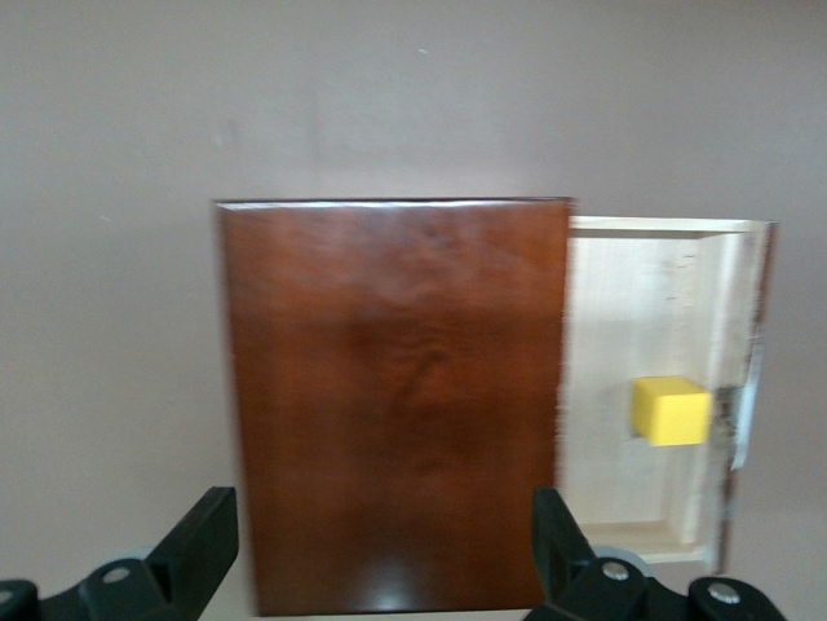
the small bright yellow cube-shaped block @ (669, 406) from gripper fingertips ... 14.3 inches
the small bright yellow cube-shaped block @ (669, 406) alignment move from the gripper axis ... right 9.2 inches, then down 1.7 inches
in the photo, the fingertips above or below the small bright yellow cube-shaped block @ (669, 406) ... below
